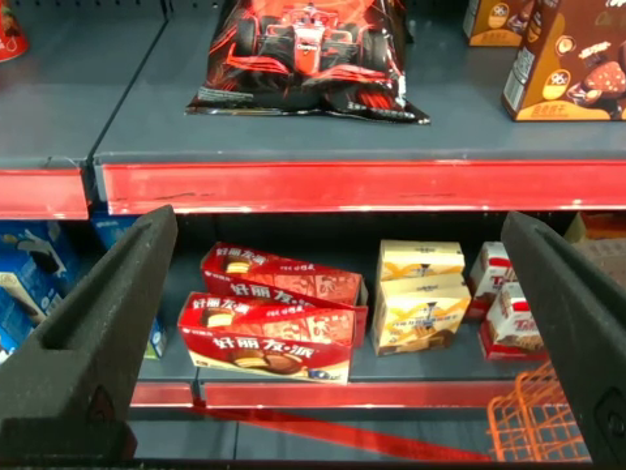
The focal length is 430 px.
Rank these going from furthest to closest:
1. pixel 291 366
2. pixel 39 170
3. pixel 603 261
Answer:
pixel 291 366 → pixel 603 261 → pixel 39 170

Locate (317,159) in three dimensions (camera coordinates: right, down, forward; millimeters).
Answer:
(4, -63, 356)

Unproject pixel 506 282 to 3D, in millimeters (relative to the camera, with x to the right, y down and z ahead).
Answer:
(322, 79, 704)

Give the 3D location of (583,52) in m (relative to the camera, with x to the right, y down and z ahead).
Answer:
(0.224, -0.151, 0.348)

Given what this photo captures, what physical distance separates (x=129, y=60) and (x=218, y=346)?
394 mm

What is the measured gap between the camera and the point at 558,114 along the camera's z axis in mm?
387

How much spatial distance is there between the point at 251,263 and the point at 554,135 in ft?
1.464

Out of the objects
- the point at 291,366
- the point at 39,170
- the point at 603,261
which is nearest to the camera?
the point at 39,170

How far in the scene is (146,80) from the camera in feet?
1.406

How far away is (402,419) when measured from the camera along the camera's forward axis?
72.1 centimetres

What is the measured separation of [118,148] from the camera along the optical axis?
0.351 m

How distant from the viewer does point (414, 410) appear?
0.711m

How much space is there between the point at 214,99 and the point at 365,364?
0.487 metres

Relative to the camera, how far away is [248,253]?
0.681 metres

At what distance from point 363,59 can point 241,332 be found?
1.329 feet

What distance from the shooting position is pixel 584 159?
0.369 meters

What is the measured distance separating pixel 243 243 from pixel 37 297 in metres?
0.338

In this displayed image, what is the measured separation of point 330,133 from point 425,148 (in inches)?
3.29

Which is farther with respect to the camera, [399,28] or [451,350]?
[451,350]

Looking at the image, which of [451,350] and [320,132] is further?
[451,350]

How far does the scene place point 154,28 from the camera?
0.515m

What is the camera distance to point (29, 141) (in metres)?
0.356

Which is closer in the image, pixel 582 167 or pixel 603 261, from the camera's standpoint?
pixel 582 167
